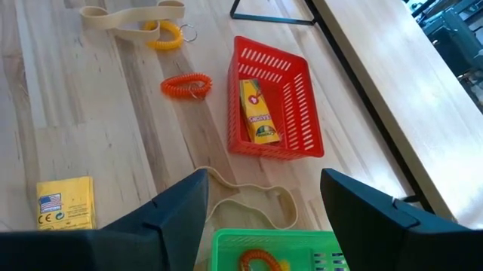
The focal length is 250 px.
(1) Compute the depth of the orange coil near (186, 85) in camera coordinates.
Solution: Close to 31 cm.
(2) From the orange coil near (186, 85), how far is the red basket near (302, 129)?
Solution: Roughly 16 cm in a straight line.
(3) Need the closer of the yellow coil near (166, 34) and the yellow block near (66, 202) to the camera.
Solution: The yellow block is closer.
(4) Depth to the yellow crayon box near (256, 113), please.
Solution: It's about 32 cm away.
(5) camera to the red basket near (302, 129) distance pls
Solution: I'd estimate 33 cm.
